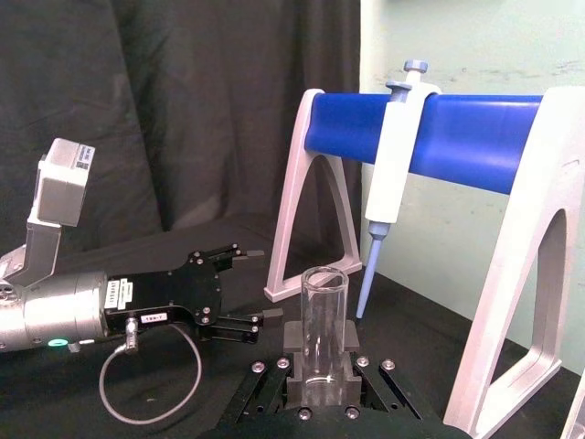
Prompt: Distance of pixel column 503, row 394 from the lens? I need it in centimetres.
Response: Pixel column 503, row 394 is at a depth of 33.2 centimetres.

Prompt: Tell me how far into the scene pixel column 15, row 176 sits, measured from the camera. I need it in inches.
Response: The estimated depth of pixel column 15, row 176 from the camera is 22.8 inches.

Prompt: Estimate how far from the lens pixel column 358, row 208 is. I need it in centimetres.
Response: From where the picture was taken, pixel column 358, row 208 is about 97.6 centimetres away.

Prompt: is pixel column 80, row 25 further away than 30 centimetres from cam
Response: yes

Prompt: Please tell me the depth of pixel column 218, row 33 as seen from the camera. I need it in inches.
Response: Pixel column 218, row 33 has a depth from the camera of 26.8 inches.

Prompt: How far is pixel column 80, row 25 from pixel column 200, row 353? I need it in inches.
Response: Straight-line distance, pixel column 80, row 25 to pixel column 200, row 353: 20.9 inches.

